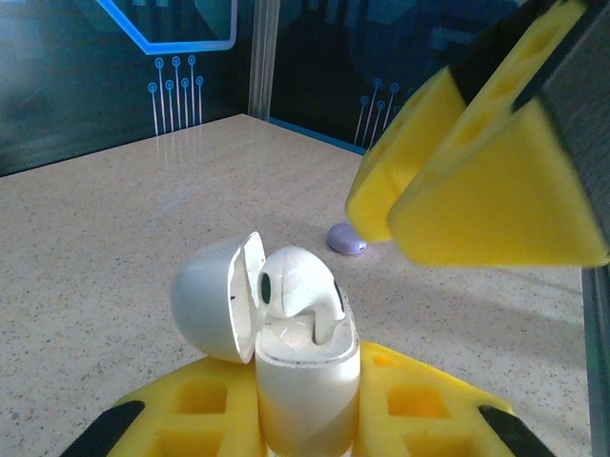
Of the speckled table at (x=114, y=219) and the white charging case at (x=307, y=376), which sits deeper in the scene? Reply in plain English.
The more distant is the speckled table.
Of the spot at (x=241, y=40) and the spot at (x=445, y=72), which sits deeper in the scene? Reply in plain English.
The more distant is the spot at (x=241, y=40).
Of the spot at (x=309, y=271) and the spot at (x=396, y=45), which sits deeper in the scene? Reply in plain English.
The more distant is the spot at (x=396, y=45).
